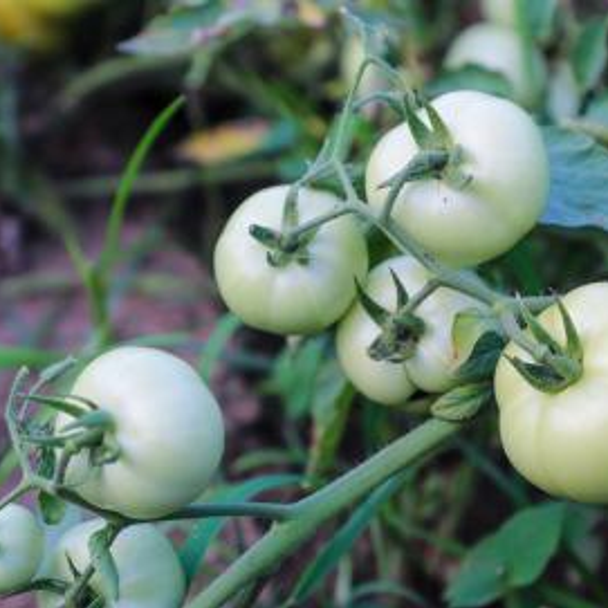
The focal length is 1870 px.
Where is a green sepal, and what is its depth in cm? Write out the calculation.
Position in the image: (106, 557)
Edges: (99, 530), (113, 600)
Span in the image = √((113 - 99)² + (600 - 530)²) = 71 px
Real span ≈ 2.0 cm
Depth = focal length × real span / span in the image = 1870 × 2.0 / 71 = 52.7 cm
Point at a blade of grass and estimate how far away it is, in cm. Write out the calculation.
Position in the image: (131, 185)
Edges: (97, 268), (178, 97)
Span in the image = √((178 - 97)² + (268 - 97)²) = 189 px
Real span ≈ 7.3 cm
Depth = focal length × real span / span in the image = 1870 × 7.3 / 189 = 72.2 cm
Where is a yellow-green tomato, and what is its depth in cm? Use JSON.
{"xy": [606, 400], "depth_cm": 52.0}
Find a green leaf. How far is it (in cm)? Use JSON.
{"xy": [595, 187], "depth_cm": 60.6}
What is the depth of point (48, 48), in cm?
95.4
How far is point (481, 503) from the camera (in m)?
0.79
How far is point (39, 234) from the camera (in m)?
0.95
